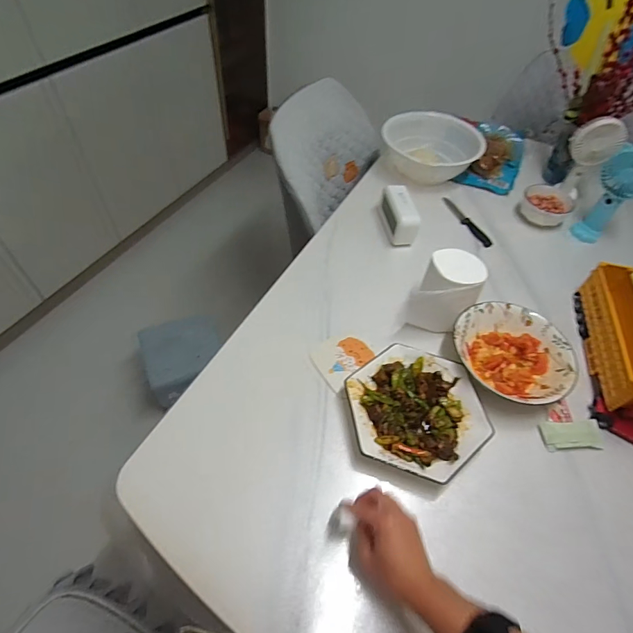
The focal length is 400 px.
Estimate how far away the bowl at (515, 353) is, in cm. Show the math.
Edge pixels: (456, 352), (574, 352)
Actual size across the view ~ 19.8 cm
Apparent size = 574 - 456 = 118 px
Depth = focal length * actual size / apparent size = 400 * 19.8 / 118 = 67.1 cm
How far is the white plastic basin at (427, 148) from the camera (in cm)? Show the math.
Edge pixels: (382, 146), (486, 146)
Actual size across the view ~ 26.2 cm
Apparent size = 486 - 382 = 104 px
Depth = focal length * actual size / apparent size = 400 * 26.2 / 104 = 100.8 cm
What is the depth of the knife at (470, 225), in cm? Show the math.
Edge pixels: (442, 198), (491, 246)
Actual size across the view ~ 16.0 cm
Apparent size = sqrt((491 - 442)**2 + (246 - 198)**2) = 69 px
Depth = focal length * actual size / apparent size = 400 * 16.0 / 69 = 92.8 cm
